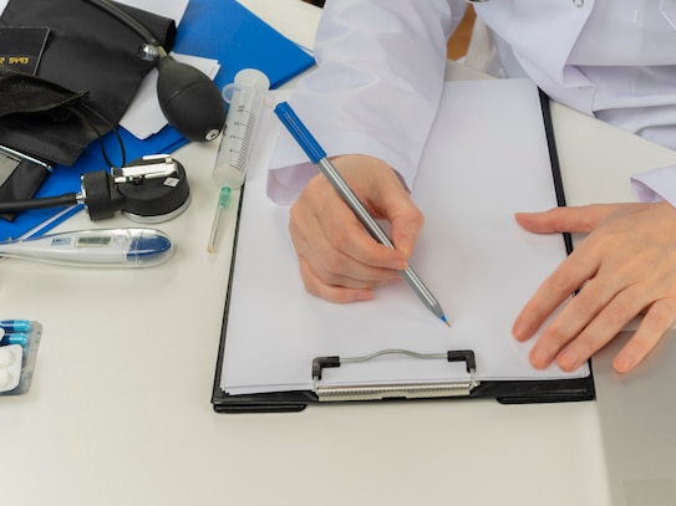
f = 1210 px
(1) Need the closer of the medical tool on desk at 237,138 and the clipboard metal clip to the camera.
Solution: clipboard metal clip
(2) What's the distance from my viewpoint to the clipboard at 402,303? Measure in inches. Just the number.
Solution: 30.0
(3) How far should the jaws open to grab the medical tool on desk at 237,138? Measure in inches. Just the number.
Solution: 0.9
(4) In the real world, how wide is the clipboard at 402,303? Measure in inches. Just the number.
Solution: 8.7
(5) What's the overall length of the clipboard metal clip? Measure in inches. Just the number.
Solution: 3.8
